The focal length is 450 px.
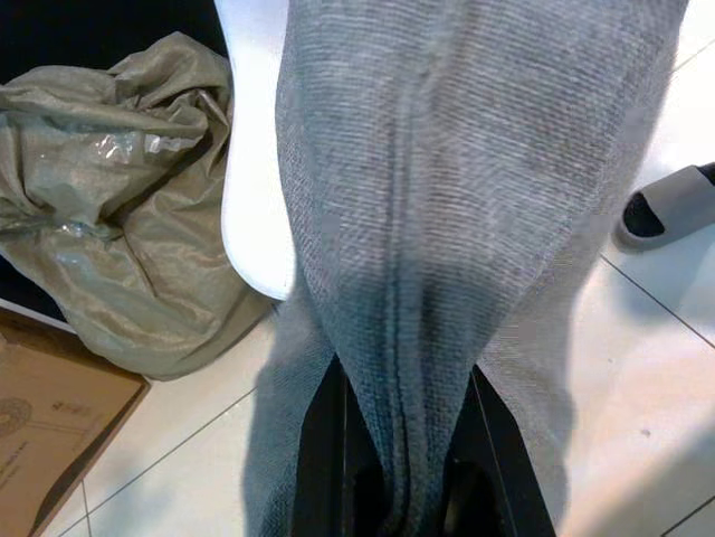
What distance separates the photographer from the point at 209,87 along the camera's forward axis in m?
0.801

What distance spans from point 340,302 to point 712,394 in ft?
2.612

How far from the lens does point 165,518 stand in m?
0.909

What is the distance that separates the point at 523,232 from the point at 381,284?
0.024m

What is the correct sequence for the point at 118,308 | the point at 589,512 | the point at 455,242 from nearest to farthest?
1. the point at 455,242
2. the point at 589,512
3. the point at 118,308

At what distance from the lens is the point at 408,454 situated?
66mm

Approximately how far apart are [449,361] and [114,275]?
0.865 m

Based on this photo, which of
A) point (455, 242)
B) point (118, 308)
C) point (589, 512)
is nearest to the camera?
point (455, 242)

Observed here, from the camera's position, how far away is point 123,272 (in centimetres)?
80.9

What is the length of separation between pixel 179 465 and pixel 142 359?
251 millimetres

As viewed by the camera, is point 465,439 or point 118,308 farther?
point 118,308

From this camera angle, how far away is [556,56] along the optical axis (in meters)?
0.069

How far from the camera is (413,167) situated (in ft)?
0.213

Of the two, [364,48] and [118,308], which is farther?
[118,308]

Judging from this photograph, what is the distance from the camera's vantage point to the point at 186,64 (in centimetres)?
78.6

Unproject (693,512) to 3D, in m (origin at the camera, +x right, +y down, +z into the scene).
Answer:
(0.451, 0.336, 0.606)

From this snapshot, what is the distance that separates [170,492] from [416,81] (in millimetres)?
1073

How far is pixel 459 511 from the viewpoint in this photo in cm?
6.5

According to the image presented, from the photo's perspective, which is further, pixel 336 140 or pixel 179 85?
pixel 179 85

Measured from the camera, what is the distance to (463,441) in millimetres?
65

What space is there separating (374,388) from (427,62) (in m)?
0.049

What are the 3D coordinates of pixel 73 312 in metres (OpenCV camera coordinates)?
(-0.530, 0.095, 0.842)

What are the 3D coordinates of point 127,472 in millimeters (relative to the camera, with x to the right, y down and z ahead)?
(-501, 461, 985)
